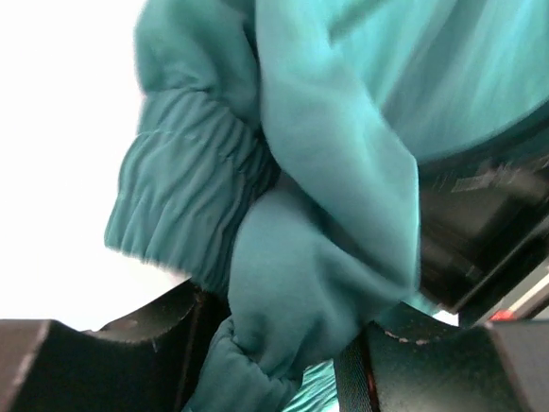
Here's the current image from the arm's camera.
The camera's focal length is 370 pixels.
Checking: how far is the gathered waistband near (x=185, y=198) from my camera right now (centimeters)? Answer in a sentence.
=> The distance from the camera to the gathered waistband near (x=185, y=198) is 9.3 cm.
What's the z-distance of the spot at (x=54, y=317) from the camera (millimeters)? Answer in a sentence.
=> The range from the camera to the spot at (x=54, y=317) is 130 mm.
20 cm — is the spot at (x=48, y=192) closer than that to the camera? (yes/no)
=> Yes.
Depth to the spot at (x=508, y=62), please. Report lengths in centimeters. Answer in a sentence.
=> Looking through the camera, the spot at (x=508, y=62) is about 13.0 cm away.
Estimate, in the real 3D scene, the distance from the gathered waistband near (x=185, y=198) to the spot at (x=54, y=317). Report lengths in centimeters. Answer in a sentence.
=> Going straight from the gathered waistband near (x=185, y=198) to the spot at (x=54, y=317) covers 7.9 cm.
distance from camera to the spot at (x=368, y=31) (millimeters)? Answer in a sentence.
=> The distance from the camera to the spot at (x=368, y=31) is 107 mm.
